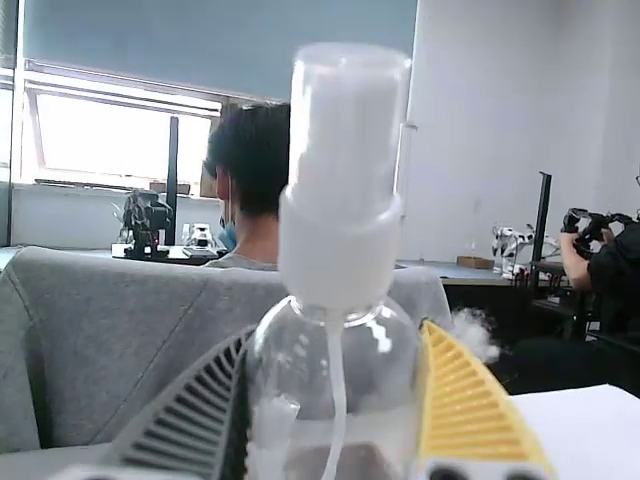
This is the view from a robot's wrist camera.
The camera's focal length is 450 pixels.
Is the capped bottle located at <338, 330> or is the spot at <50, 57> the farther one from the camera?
the spot at <50, 57>
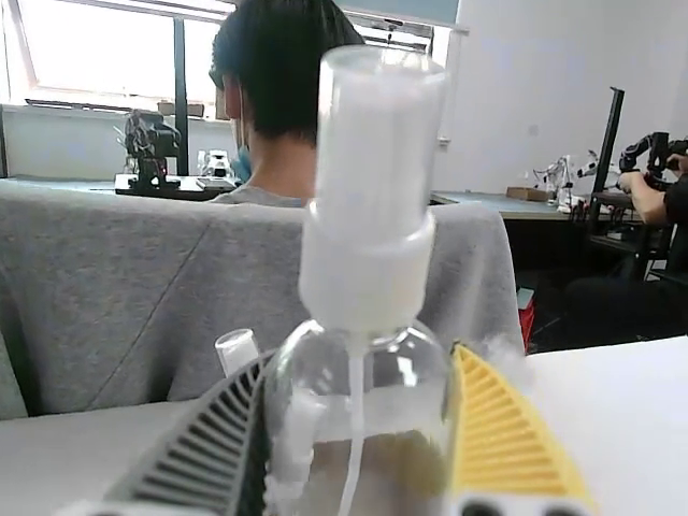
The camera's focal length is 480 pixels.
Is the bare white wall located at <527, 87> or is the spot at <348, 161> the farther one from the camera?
the bare white wall located at <527, 87>
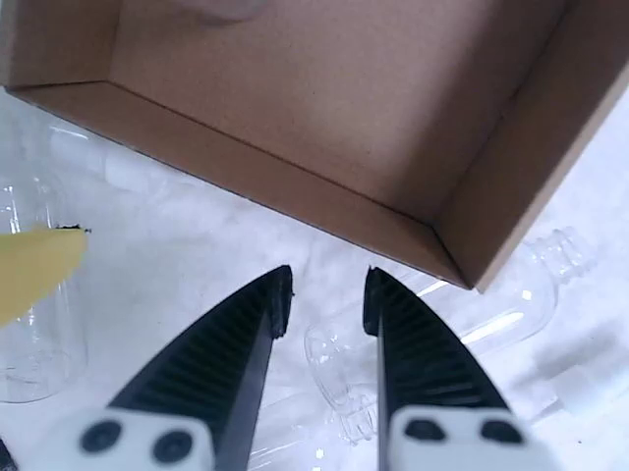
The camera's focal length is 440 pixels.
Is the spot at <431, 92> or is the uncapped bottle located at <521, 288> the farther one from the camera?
the uncapped bottle located at <521, 288>
